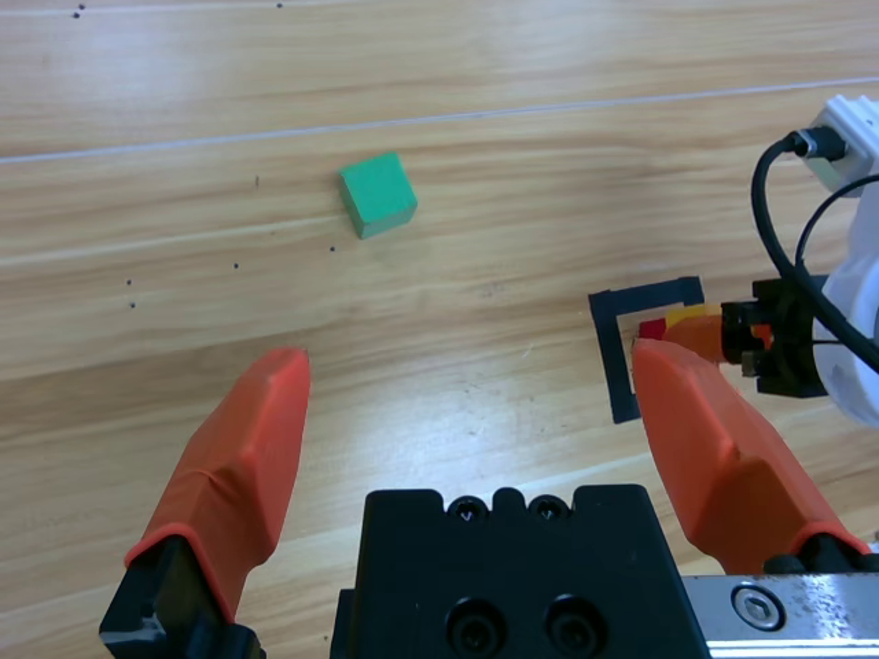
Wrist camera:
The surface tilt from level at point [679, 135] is 0 degrees.
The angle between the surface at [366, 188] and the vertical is 89 degrees.
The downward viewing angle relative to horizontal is 77 degrees.
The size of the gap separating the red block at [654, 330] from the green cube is 200 mm.
